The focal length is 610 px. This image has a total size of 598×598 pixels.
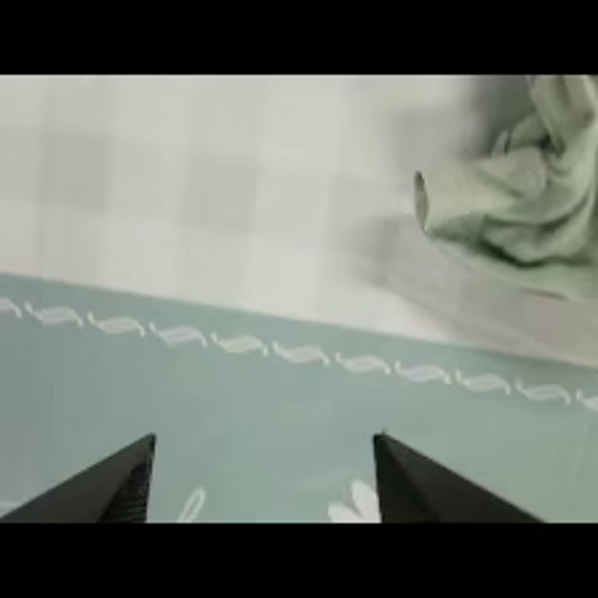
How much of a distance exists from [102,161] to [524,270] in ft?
0.791

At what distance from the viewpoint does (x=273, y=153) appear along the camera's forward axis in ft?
1.132

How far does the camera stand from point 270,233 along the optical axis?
354 mm

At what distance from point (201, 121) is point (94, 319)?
0.130 m

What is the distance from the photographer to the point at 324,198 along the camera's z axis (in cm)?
35.0

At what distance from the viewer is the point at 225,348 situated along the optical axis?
1.204 ft

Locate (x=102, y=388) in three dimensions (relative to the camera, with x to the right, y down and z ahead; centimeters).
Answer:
(-9.5, 3.4, 37.1)

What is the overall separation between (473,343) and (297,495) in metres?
0.143

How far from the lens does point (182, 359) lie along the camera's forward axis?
0.368 meters

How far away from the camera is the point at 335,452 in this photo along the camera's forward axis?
379 mm

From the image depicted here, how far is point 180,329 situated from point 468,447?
0.191m

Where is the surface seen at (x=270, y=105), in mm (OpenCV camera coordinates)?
(6, -126, 340)

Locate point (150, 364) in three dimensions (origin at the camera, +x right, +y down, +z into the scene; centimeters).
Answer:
(-6.6, 1.9, 36.8)

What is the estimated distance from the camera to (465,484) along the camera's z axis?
153mm

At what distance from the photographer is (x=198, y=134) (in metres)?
0.343

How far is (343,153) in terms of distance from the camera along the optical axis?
0.346 metres

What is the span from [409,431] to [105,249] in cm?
21.3

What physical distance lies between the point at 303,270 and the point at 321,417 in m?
0.091
